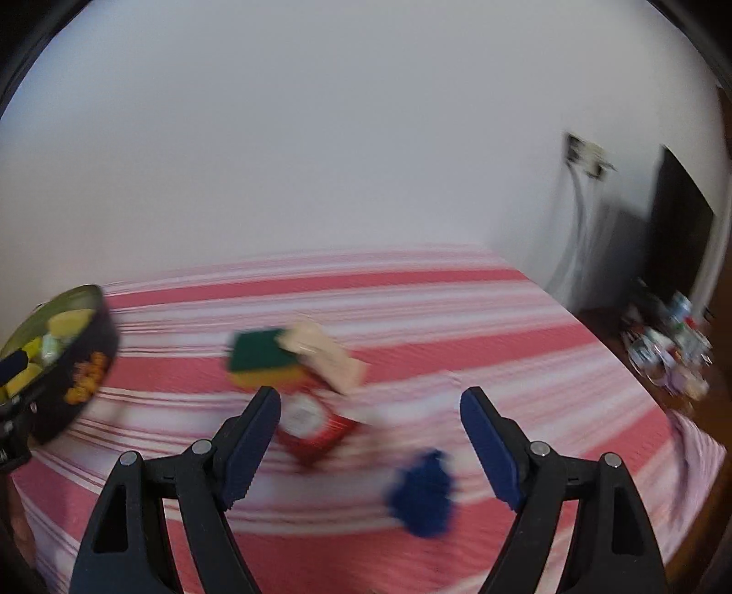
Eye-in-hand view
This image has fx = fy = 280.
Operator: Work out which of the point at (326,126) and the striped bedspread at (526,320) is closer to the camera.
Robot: the striped bedspread at (526,320)
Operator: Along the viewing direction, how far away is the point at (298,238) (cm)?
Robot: around 48.1 cm
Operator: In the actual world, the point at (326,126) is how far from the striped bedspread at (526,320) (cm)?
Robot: around 41.3 cm
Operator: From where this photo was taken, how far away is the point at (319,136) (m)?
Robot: around 0.389 m
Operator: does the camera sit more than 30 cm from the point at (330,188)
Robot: yes
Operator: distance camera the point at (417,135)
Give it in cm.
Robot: around 40.9 cm
